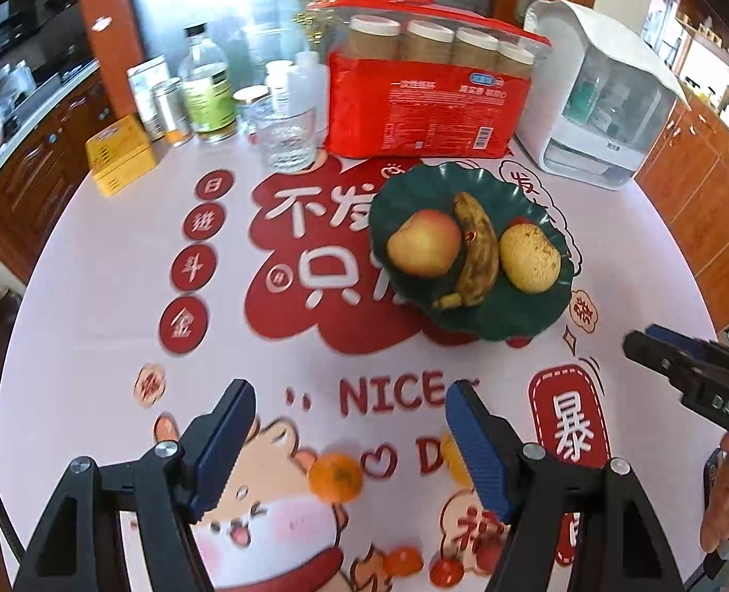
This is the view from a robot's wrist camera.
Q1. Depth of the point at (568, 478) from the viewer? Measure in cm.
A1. 6.3 cm

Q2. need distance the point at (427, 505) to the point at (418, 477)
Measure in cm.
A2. 2.6 cm

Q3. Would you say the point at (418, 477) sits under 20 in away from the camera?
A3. Yes

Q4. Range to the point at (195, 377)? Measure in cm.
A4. 25.2 cm

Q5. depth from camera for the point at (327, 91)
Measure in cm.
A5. 33.5 cm

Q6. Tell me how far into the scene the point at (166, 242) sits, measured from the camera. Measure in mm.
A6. 324 mm

